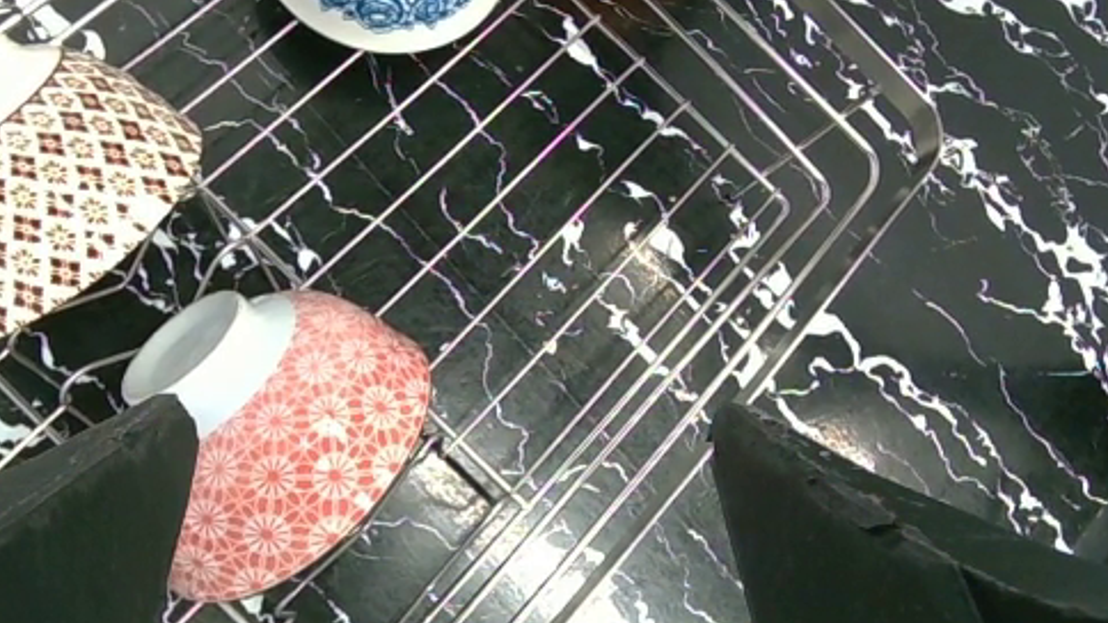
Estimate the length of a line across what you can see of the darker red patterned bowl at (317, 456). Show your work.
Real size ≈ 8.3 cm
Edge pixels: (258, 301), (320, 557)
Apparent size = √((320 − 258)² + (557 − 301)²) = 263 px
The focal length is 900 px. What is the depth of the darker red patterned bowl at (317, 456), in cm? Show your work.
Depth = focal length × real size ÷ apparent size = 900 × 8.3 ÷ 263 = 28.4 cm
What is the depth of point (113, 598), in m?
0.114
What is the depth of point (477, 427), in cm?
39.9
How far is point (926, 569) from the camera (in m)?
0.084
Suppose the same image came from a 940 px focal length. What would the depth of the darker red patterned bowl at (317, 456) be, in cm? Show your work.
Depth = focal length × real size ÷ apparent size = 940 × 8.3 ÷ 263 = 29.7 cm
